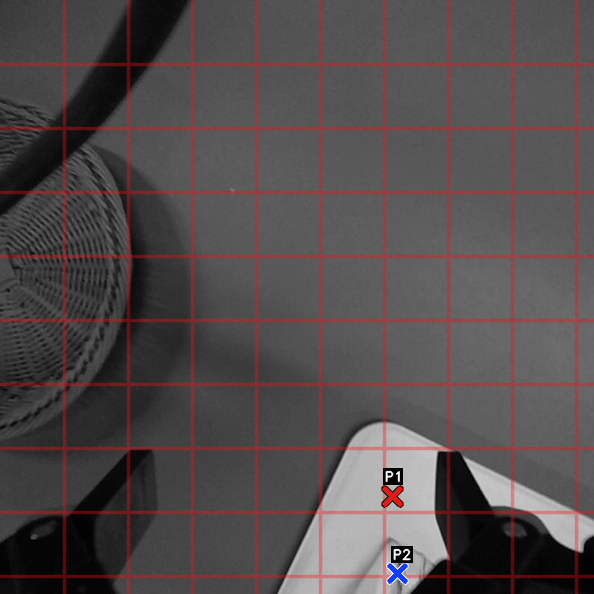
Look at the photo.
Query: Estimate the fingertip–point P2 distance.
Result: 11.8 inches
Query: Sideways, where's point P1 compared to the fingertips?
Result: 2.4 inches to the right
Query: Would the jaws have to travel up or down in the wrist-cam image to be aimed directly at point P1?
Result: down
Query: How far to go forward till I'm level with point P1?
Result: 8.6 inches
